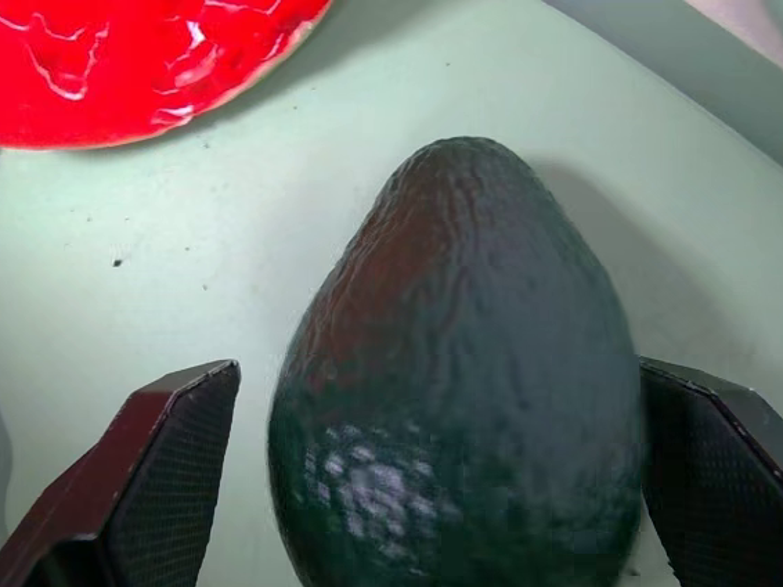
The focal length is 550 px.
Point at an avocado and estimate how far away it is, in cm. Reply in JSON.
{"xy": [457, 400], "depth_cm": 6.5}
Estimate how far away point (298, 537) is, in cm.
7.2
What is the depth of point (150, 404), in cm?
7.3
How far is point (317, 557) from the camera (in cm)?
6.9
